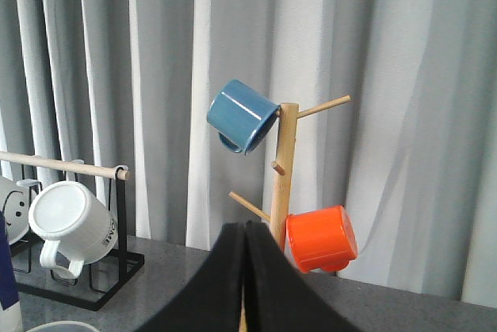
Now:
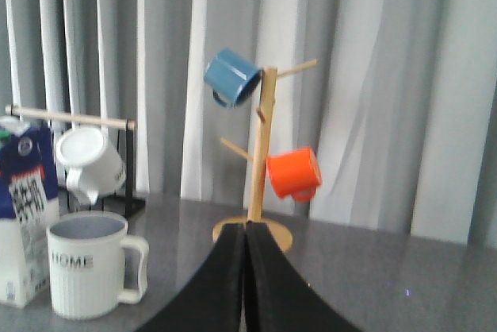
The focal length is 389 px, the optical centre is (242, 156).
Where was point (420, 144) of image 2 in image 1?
[475, 189]
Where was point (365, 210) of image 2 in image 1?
[406, 268]
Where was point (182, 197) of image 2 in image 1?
[188, 247]
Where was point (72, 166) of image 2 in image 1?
[47, 237]
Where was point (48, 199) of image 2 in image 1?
[5, 307]
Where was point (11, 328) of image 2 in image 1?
out of view
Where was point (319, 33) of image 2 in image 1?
[348, 57]
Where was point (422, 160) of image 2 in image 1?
[478, 210]
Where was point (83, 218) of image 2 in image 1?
[52, 328]
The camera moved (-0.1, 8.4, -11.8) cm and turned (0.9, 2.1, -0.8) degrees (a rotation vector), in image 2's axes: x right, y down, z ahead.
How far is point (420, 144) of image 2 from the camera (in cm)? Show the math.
In image 1: (475, 189)
Lens distortion: small
Without the rotation = (475, 189) rotated by (-0.9, -2.1, 0.8) degrees = (456, 198)
Parallax in y = 198 - 144 = 54 px
Pixels from centre = 198 - 156 = 42 px
Depth = (focal length · move down - pixels from centre · move ahead) / parallax = (389 · 8.4 - 42 · (-11.8)) / 54 = (3267.6 - (-495.6)) / 54 = 3763.2 / 54 = 69.7 cm
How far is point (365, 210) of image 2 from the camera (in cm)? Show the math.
In image 1: (406, 268)
Lens distortion: small
Without the rotation = (406, 268) rotated by (-0.9, -2.1, 0.8) degrees = (389, 275)
Parallax in y = 275 - 210 = 65 px
Pixels from centre = 275 - 156 = 119 px
Depth = (focal length · move down - pixels from centre · move ahead) / parallax = (389 · 8.4 - 119 · (-11.8)) / 65 = (3267.6 - (-1404.2)) / 65 = 4671.8 / 65 = 71.9 cm
